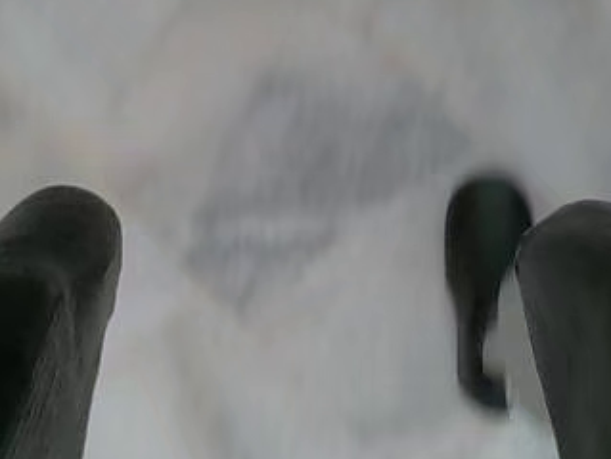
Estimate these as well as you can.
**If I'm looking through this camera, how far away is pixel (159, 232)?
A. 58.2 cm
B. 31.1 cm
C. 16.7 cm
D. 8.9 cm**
A

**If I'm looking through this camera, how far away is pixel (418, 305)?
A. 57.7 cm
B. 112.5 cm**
A

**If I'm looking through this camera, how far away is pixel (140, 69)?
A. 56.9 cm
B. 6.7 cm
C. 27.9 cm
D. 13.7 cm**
A

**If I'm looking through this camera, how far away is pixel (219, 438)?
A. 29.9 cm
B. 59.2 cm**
B

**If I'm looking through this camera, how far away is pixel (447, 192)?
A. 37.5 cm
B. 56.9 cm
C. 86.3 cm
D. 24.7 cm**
B

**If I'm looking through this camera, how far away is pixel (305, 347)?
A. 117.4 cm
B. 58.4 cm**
B

